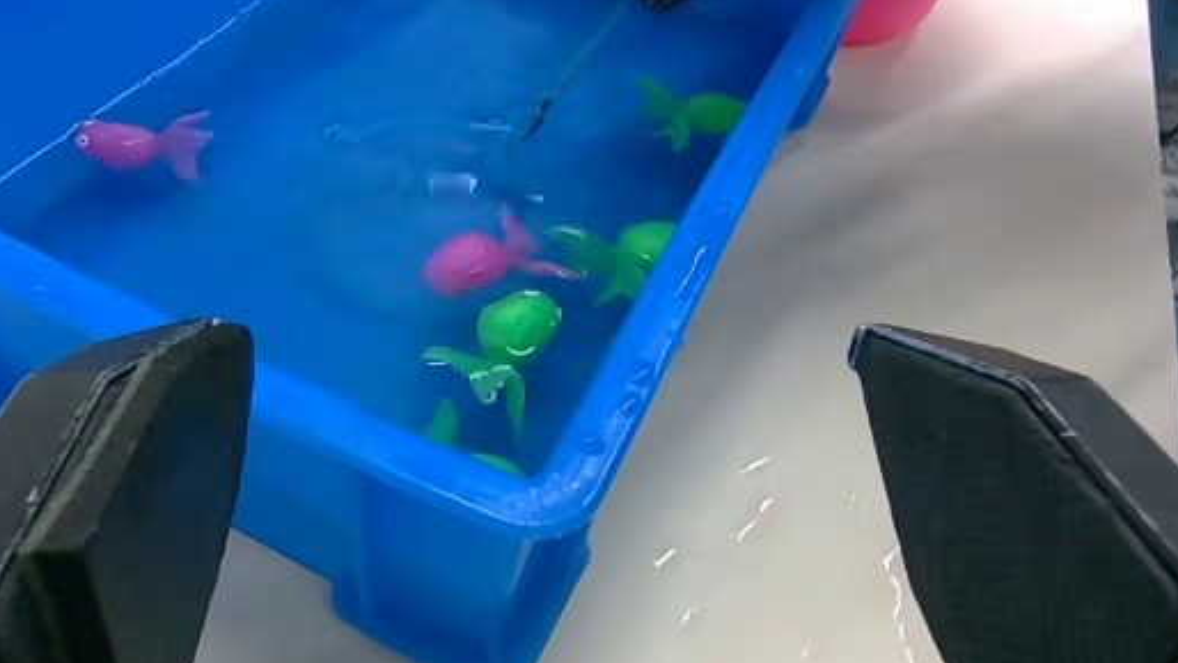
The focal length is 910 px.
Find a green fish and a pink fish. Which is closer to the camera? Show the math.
Green fish: pixel (697, 122), depth ≈ 30.2 cm
Pink fish: pixel (118, 145), depth ≈ 24.9 cm
Depths: 24.9 < 30.2
Closer to the camera: pink fish
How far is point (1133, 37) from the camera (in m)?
0.41
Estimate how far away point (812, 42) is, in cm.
22.6
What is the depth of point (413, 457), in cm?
14.3
